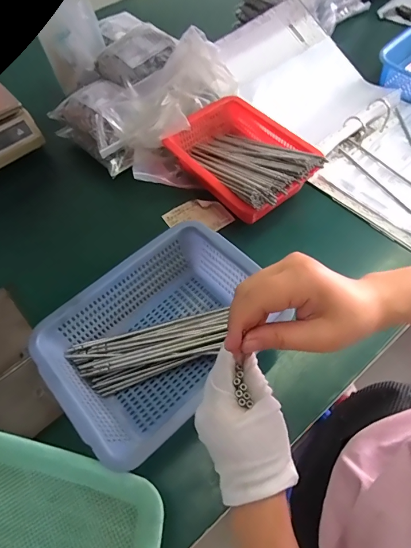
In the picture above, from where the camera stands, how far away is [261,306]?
9.62 inches

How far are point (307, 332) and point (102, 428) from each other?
0.308 metres

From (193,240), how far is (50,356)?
262 millimetres

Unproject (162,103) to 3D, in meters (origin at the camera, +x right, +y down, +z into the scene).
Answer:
(-0.082, -0.323, 0.692)

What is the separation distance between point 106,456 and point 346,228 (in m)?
0.529

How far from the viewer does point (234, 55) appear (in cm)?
80.6

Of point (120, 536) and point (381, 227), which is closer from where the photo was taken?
point (120, 536)

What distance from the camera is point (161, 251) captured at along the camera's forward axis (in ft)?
1.887

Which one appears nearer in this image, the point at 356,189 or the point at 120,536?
the point at 120,536

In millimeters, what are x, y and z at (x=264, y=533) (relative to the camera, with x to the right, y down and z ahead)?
(42, 187, 263)

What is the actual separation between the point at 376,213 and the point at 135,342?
0.473 m

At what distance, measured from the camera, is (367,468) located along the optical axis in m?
0.357

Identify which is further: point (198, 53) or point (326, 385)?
point (198, 53)

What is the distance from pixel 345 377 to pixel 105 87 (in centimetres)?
68.0

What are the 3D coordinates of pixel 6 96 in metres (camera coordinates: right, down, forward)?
(-0.387, -0.344, 0.708)

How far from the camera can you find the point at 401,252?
0.615 m

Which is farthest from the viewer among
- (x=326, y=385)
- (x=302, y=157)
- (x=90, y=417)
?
(x=302, y=157)

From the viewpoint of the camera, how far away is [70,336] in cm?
52.7

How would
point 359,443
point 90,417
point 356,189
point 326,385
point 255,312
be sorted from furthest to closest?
point 356,189, point 326,385, point 90,417, point 359,443, point 255,312

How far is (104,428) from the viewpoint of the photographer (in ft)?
1.456

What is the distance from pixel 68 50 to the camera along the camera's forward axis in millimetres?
753

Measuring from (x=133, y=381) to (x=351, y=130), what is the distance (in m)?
0.609

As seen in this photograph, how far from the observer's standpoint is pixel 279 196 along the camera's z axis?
1.885 feet
